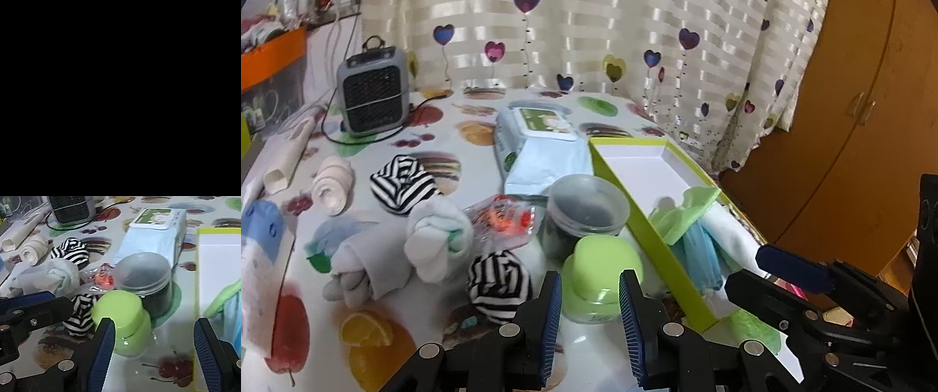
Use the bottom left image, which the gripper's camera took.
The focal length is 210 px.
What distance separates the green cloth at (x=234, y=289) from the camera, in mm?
About 188 mm from the camera.

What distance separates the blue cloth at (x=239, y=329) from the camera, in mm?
About 187 mm from the camera.

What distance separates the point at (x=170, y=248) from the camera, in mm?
About 290 mm from the camera.

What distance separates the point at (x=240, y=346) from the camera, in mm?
About 177 mm from the camera.

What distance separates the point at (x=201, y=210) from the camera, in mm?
About 466 mm from the camera.

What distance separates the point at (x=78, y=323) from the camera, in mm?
About 261 mm from the camera.

